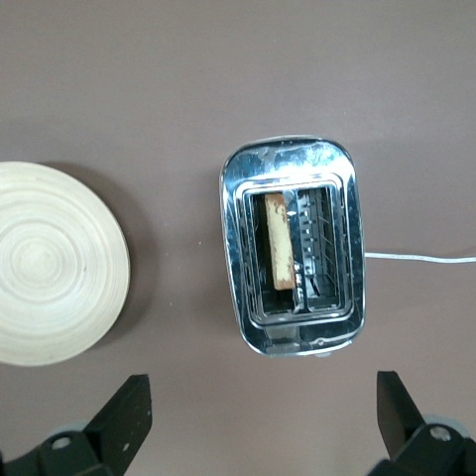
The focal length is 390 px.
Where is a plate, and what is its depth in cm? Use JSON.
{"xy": [51, 255], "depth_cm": 58.3}
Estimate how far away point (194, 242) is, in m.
0.60
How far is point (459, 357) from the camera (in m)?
0.65
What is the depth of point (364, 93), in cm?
58.0
